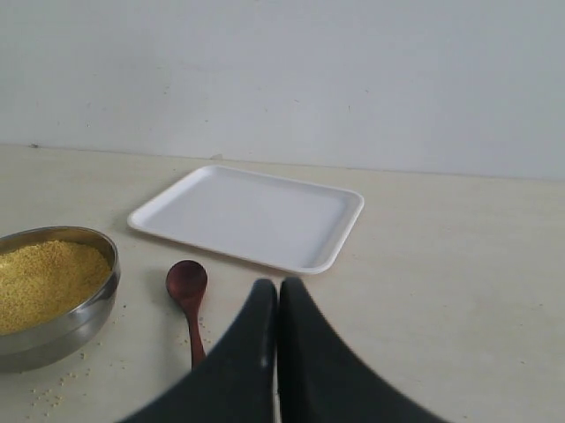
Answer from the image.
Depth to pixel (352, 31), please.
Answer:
22.8 in
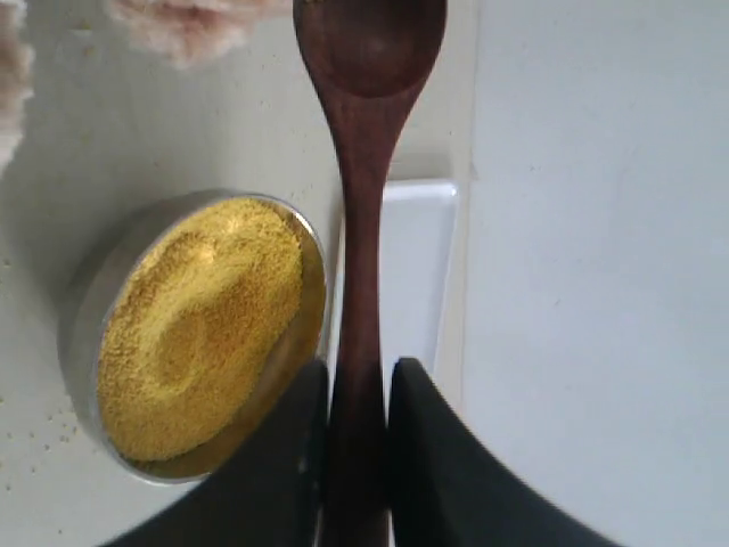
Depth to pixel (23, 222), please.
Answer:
9.3 in
